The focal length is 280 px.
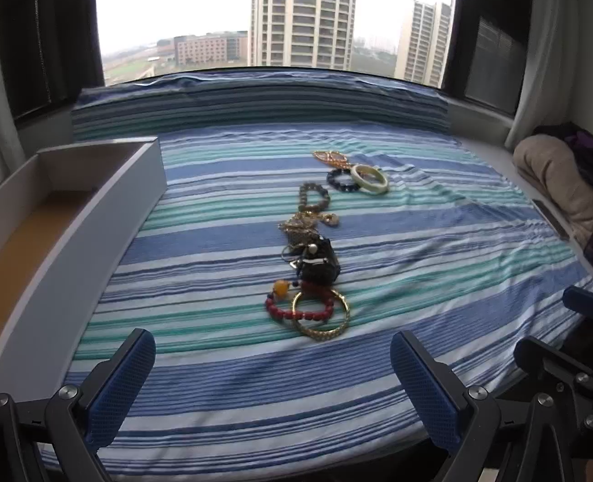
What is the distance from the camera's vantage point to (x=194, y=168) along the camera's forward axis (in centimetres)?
50.7

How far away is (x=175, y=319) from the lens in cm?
27.8

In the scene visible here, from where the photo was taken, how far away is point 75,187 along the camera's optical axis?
0.428 metres

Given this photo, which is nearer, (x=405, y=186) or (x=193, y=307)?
(x=193, y=307)

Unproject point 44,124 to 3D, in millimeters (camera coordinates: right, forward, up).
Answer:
(-721, 518, 356)

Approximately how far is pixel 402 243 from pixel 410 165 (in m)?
0.271

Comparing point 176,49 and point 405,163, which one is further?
point 176,49

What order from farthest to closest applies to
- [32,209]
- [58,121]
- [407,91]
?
1. [407,91]
2. [58,121]
3. [32,209]

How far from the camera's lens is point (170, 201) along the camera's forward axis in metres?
0.430

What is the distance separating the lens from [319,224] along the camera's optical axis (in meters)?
0.418

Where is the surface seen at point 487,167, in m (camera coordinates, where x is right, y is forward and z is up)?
(0.590, 0.701, 0.228)

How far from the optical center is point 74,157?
384 millimetres

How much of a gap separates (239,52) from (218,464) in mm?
962

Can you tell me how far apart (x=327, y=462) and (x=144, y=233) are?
1.225ft

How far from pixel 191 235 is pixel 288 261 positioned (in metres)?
0.142

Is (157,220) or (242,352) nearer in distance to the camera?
(242,352)

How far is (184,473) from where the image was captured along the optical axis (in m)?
0.163

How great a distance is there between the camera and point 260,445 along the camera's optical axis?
0.195 meters

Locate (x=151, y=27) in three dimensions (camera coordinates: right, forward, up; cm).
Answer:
(-41.6, 58.5, 65.8)

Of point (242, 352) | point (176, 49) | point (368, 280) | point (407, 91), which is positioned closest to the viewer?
point (242, 352)

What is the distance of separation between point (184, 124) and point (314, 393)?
68.8 cm

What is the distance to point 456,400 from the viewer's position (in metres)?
0.065

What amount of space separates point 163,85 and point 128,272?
0.564 meters
